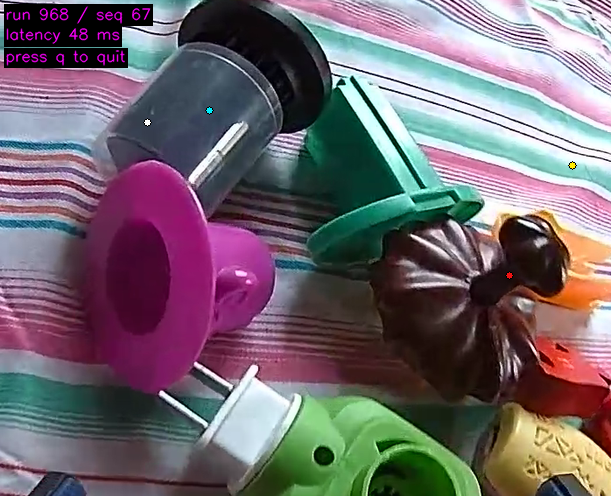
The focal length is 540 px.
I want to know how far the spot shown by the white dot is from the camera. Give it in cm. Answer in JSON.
{"estimate_cm": 13.6}
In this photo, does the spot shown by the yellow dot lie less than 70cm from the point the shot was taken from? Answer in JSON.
{"estimate": true}
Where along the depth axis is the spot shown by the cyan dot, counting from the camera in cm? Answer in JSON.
{"estimate_cm": 14.2}
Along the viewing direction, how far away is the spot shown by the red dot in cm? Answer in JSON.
{"estimate_cm": 13.9}
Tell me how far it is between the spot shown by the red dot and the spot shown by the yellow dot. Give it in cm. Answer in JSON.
{"estimate_cm": 17.1}
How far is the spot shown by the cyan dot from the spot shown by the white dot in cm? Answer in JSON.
{"estimate_cm": 1.7}
